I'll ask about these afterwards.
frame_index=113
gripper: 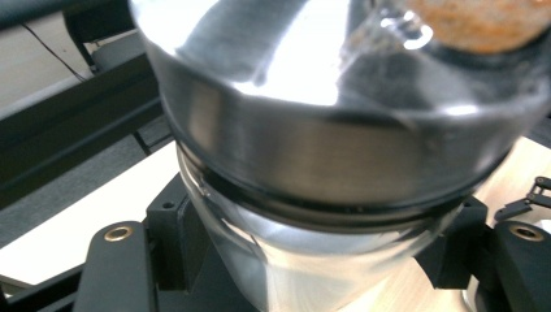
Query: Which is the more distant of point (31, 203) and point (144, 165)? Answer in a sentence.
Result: In terms of distance to the camera, between point (31, 203) and point (144, 165) the larger belongs to point (31, 203).
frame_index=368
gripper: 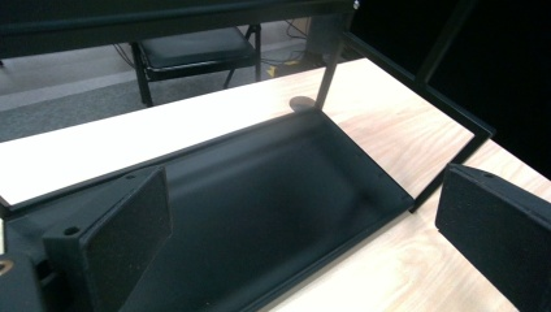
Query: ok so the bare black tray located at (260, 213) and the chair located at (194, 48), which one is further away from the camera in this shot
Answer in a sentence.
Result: Between the bare black tray located at (260, 213) and the chair located at (194, 48), the more distant from the lens is the chair.
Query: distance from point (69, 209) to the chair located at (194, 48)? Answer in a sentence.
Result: Point (69, 209) and the chair located at (194, 48) are 0.829 m apart.
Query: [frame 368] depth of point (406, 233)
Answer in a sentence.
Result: From the lens, point (406, 233) is about 0.315 m away.
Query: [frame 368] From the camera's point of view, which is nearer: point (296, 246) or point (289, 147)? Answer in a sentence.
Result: When point (296, 246) and point (289, 147) are compared by distance to the camera, the closer is point (296, 246).
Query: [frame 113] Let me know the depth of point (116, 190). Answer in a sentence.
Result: Along the camera's viewing axis, point (116, 190) is 0.407 m out.
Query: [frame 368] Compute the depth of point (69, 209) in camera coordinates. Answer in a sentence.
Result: The estimated depth of point (69, 209) from the camera is 0.275 m.
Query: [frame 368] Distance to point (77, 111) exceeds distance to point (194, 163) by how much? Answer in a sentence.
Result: Subtracting the depth of point (194, 163) from that of point (77, 111) gives 0.965 m.
